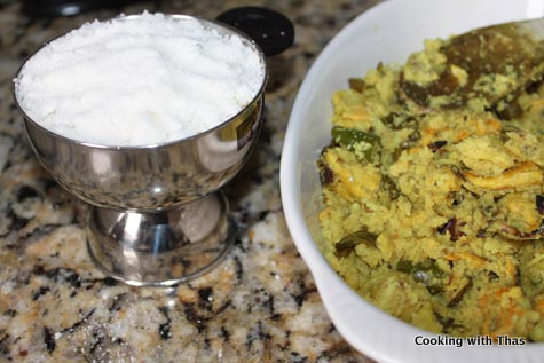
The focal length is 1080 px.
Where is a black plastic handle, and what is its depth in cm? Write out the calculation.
Position in the image: (261, 28)
Opposite edges: (221, 13), (293, 40)
Apparent size = √((293 - 221)² + (40 - 13)²) = 77 px
Actual size ≈ 3.2 cm
Depth = focal length × actual size / apparent size = 1080 × 3.2 / 77 = 44.9 cm
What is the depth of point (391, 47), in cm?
48.1
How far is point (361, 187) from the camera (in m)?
0.405
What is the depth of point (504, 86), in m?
0.450
